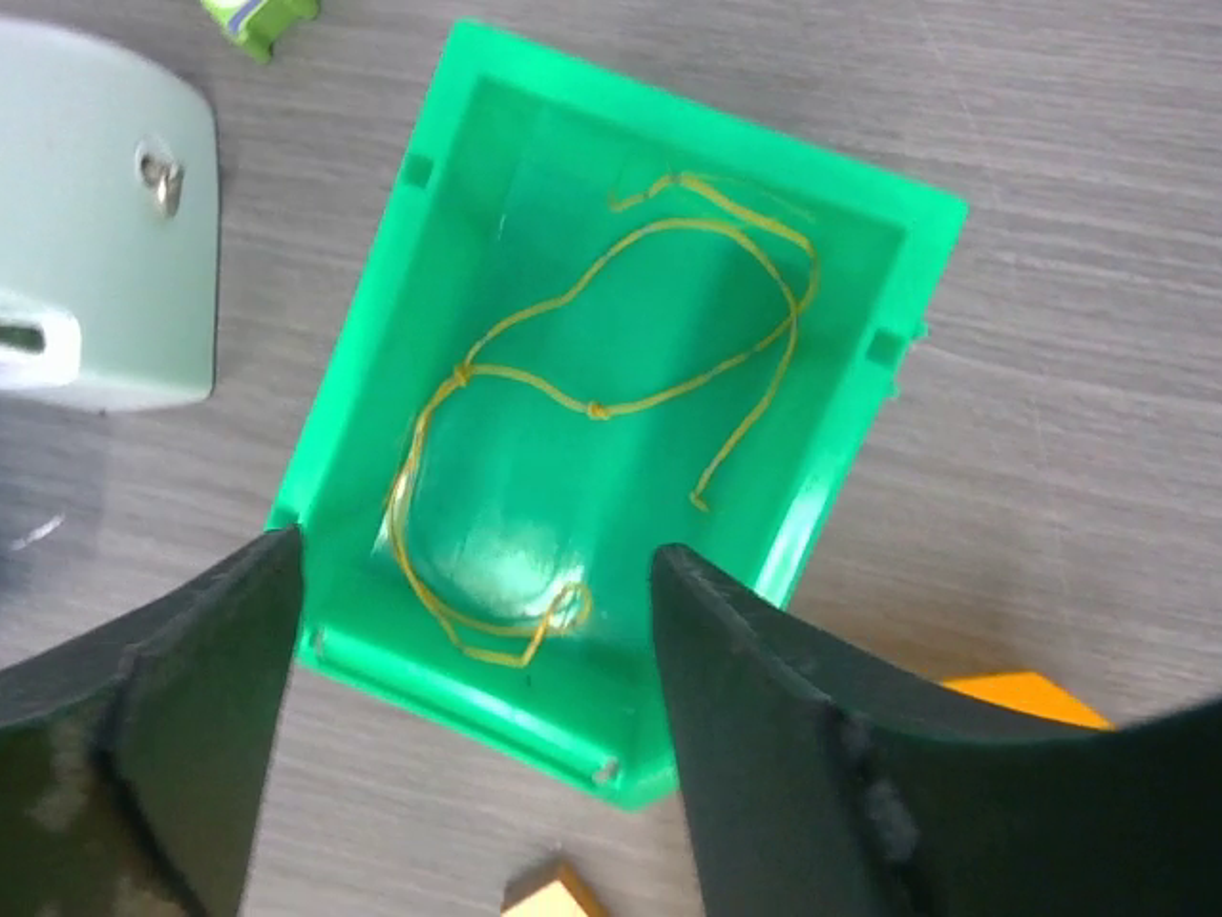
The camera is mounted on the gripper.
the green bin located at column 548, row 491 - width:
11.9cm
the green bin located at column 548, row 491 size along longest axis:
17.5cm
